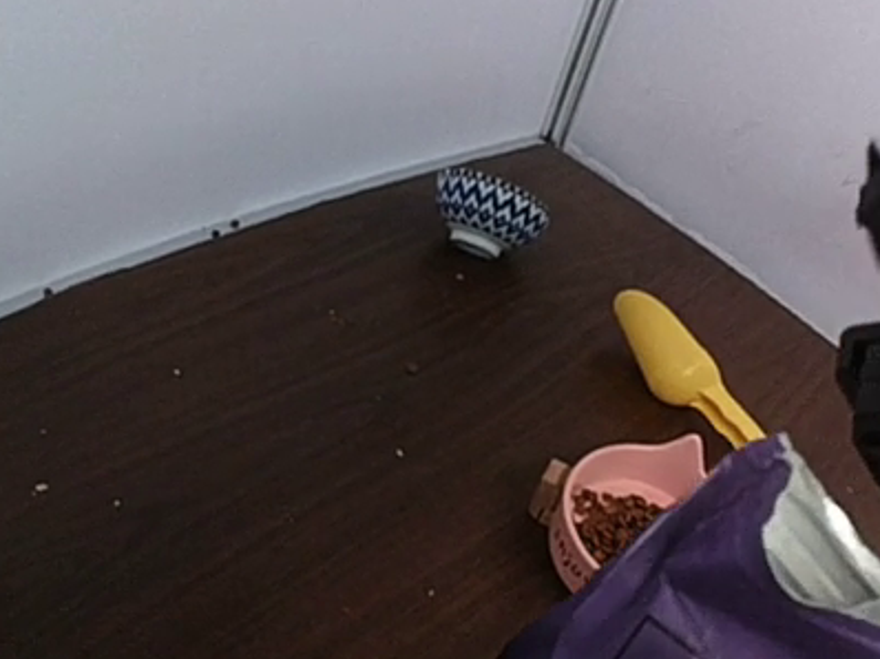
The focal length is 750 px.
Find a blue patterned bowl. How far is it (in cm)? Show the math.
Location: (494, 217)
Opposite edges: (438, 200), (541, 236)
Size in pixels = sqrt((541 - 438)^2 + (236 - 200)^2) = 109 px
Actual size ≈ 10.0 cm
Depth = focal length * actual size / size in pixels = 750 * 10.0 / 109 = 68.8 cm
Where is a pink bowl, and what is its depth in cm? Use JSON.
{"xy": [666, 472], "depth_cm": 53.0}
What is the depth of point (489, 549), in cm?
48.7
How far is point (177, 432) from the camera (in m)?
0.478
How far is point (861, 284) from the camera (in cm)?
81.9
